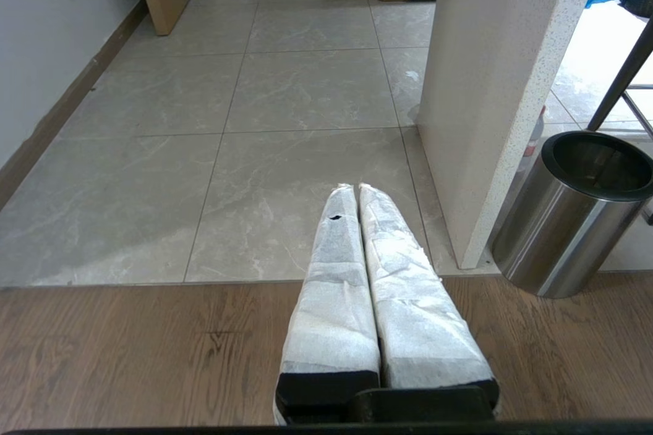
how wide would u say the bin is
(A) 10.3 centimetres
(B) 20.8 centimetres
(B)
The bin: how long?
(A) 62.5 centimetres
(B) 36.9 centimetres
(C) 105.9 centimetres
(B)
